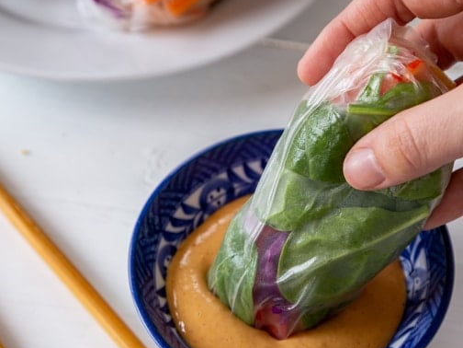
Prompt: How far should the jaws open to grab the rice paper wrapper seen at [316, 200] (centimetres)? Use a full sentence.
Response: The physical width of the rice paper wrapper seen at [316, 200] comes out to 4cm.

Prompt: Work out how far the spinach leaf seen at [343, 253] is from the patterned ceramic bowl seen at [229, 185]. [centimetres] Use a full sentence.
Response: The Euclidean distance from the spinach leaf seen at [343, 253] to the patterned ceramic bowl seen at [229, 185] measures 7cm.

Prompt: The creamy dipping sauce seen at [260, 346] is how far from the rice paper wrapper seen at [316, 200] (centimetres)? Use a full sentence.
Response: The segment joining the rice paper wrapper seen at [316, 200] and the creamy dipping sauce seen at [260, 346] has a length of 5cm.

